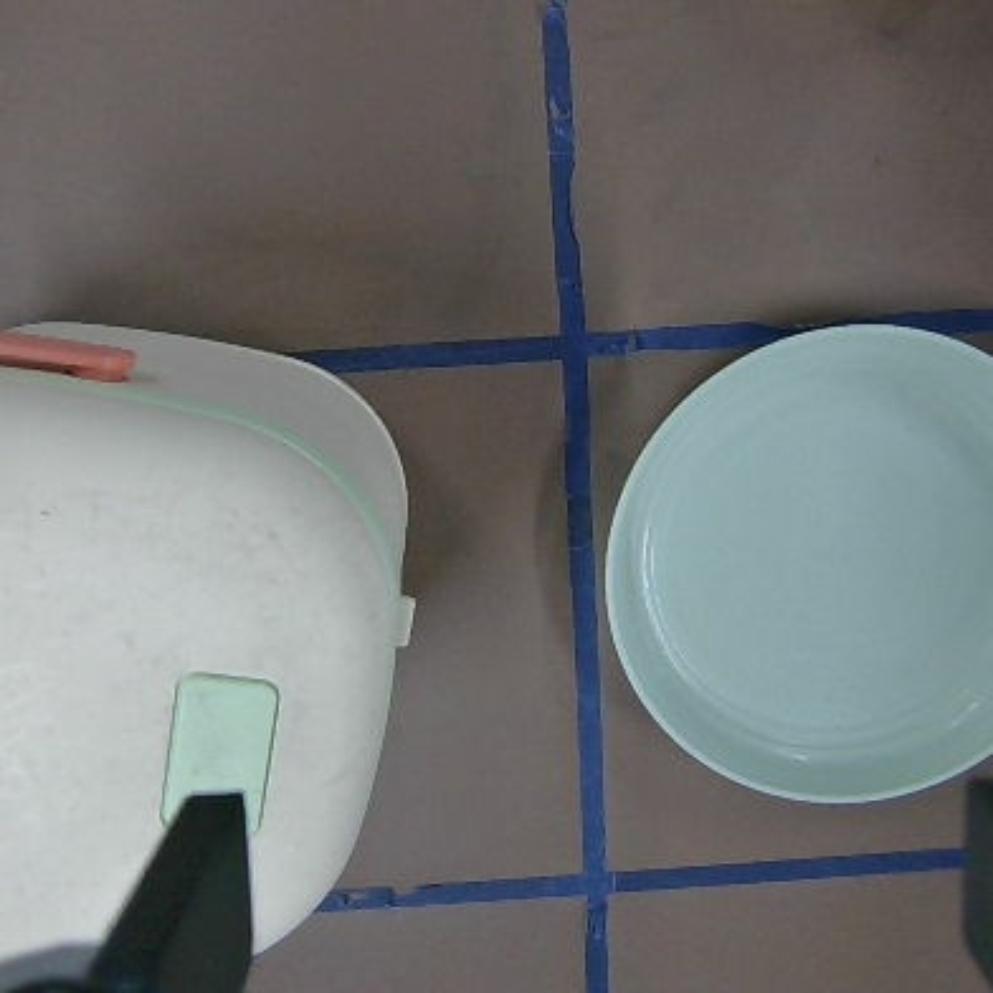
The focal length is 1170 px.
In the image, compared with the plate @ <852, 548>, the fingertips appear lower.
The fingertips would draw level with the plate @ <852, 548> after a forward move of 32.1 cm.
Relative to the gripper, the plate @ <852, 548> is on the right.
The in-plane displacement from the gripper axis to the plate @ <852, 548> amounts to 12.7 cm to the right and 3.9 cm down.
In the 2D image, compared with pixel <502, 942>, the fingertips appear higher.
